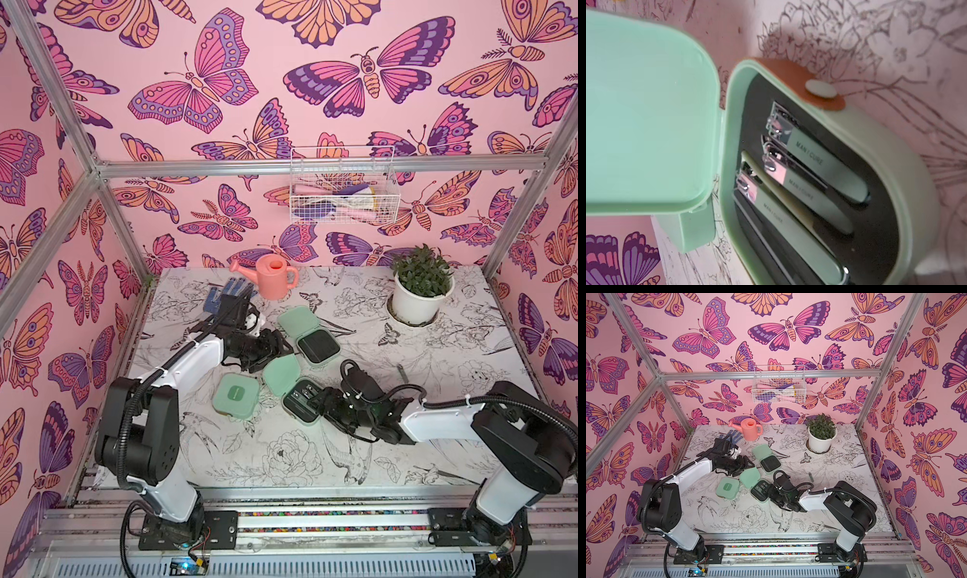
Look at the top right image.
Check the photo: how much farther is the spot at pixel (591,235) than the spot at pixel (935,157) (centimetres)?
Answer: roughly 47.9 cm
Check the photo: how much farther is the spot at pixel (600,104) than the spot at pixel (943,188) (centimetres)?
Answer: roughly 6.0 cm
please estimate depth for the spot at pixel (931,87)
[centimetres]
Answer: roughly 7.1 cm
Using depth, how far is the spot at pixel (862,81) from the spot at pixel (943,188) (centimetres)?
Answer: roughly 4.3 cm
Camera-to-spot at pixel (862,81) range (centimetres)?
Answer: roughly 9.0 cm
